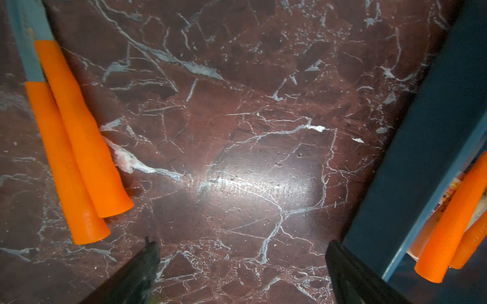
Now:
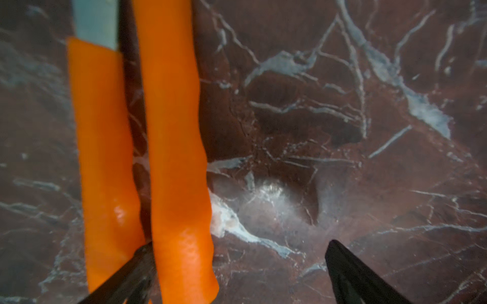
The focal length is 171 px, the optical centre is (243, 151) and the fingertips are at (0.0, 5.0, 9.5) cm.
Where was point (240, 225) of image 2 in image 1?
[138, 162]
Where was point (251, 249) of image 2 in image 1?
[154, 178]
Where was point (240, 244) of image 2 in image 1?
[145, 175]
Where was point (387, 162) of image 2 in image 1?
[199, 101]
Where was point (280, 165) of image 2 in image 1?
[141, 117]
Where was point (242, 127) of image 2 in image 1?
[112, 101]
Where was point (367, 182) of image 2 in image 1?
[196, 116]
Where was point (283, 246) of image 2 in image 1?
[173, 172]
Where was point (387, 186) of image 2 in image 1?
[210, 115]
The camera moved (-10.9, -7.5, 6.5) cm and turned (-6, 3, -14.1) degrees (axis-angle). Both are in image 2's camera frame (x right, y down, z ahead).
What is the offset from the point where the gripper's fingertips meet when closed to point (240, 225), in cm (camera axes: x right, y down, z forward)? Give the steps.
In image 1: (138, 162)
Lens distortion: small
Without the rotation = (138, 162) rotated by (6, -3, 14.1) degrees = (127, 116)
Parallax in x = 127 − 240 = -113 px
Pixels from centre = 127 − 243 = -116 px
Depth = (focal length × move right − pixels from centre × move ahead) / parallax = (171 × (-10.9) − (-116) × 6.5) / (-113) = (-1863.9 − (-754)) / (-113) = -1109.9 / (-113) = 9.8 cm
Right of the camera ≈ -0.2 cm
Down from the camera ≈ 4.0 cm
From the fingertips = (right, down, depth) − fingertips = (-0.2, 4.0, 9.8) − (0.0, 5.0, 9.5) = (-0.2, -1.0, 0.3) cm
If I closed now, would that point be between the fingertips? maybe
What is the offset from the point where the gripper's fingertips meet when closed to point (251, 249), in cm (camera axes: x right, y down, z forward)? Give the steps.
In image 1: (154, 178)
Lens distortion: small
Without the rotation = (154, 178) rotated by (6, -3, 14.1) degrees = (141, 137)
Parallax in y = 137 − 249 = -112 px
Pixels from centre = 137 − 151 = -14 px
Depth = (focal length × move down − pixels from centre × move ahead) / parallax = (171 × (-7.5) − (-14) × 6.5) / (-112) = (-1282.5 − (-91)) / (-112) = -1191.5 / (-112) = 10.6 cm
Right of the camera ≈ 0.5 cm
Down from the camera ≈ 5.7 cm
From the fingertips = (right, down, depth) − fingertips = (0.5, 5.7, 10.6) − (0.0, 5.0, 9.5) = (0.5, 0.7, 1.1) cm
If I closed now, would that point be between the fingertips? maybe
